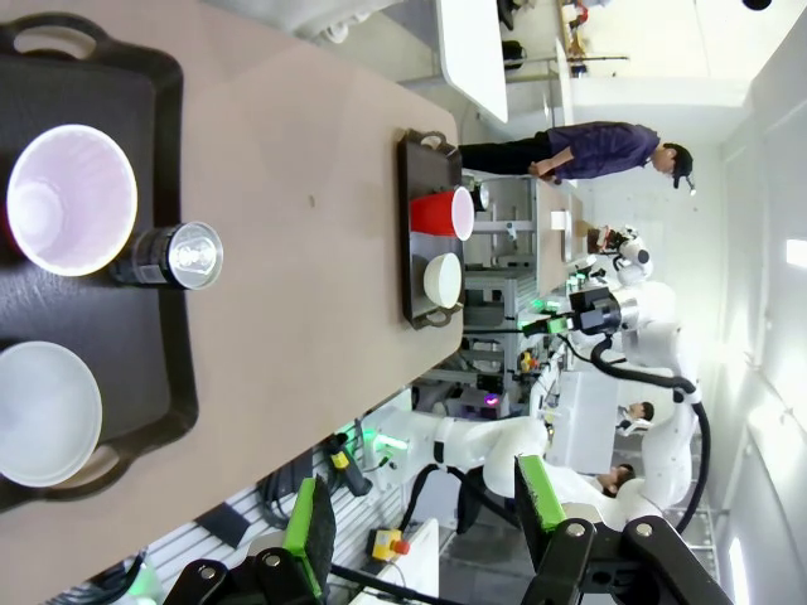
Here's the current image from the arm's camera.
Prompt: To bring the white bowl located at 52,412 to the middle of the view, should the image content be dragged left or right?
Response: right

Prompt: Sliding the tray located at 127,333 straight sideways out of the frame, which way is the shorter trip, right or left?
Response: left

Prompt: In which direction, left or right, would the tray located at 127,333 travel across the frame if it were taken away from the middle?
Response: left

